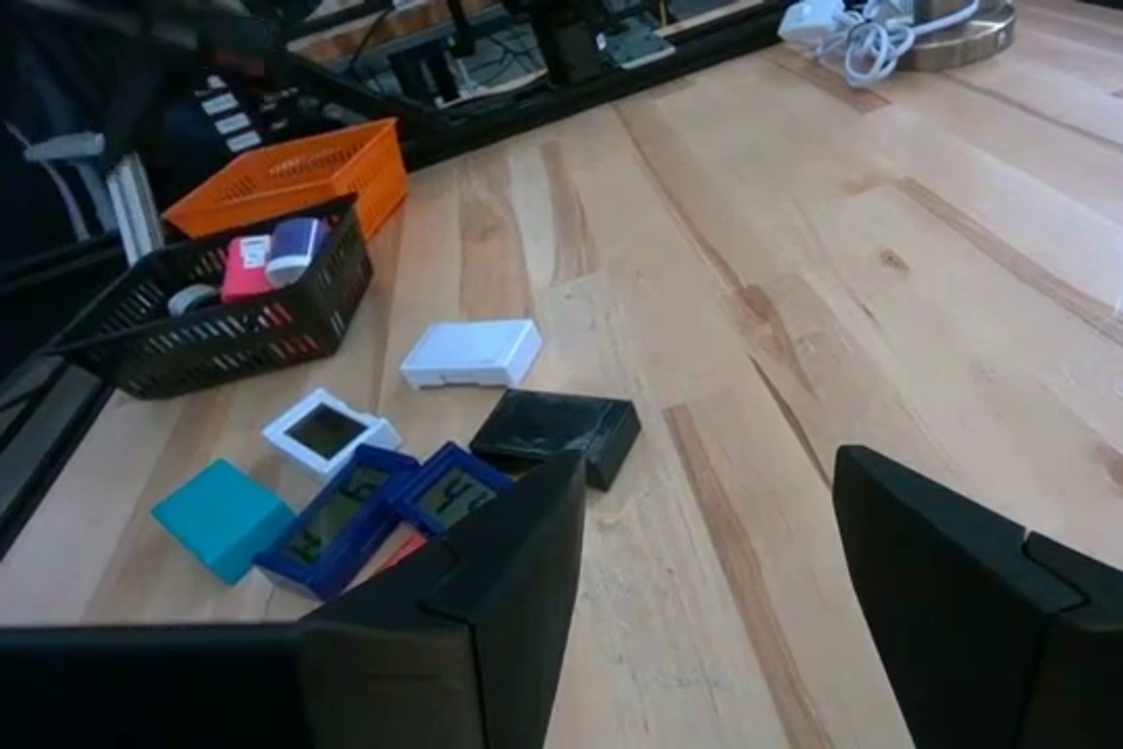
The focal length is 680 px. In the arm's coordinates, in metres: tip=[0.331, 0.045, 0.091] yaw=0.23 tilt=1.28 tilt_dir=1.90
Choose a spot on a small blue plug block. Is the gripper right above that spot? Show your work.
Small blue plug block: pixel (227, 517)
Spot straight below the gripper: below the image
Offset right in the image: about -0.223 m
Offset up in the image: about 0.107 m
Image right, in the arm's axes = (cos(yaw), sin(yaw)) = (cos(0.23), sin(0.23)) = (0.974, 0.228)
Image up, in the arm's axes = (-sin(yaw), cos(yaw)) = (-0.228, 0.974)
Move = offset right * image right + offset up * image up = -0.223 * (0.974, 0.228) + 0.107 * (-0.228, 0.974) = (-0.242, 0.053) m
New position = tip + move = (0.331, 0.045) + (-0.242, 0.053) = (0.089, 0.098) m
Length of the move = sqrt((-0.242)^2 + 0.053^2) = 0.248 m
Lined up (within 0.02 m)? 0.248 >= 0.02, so no
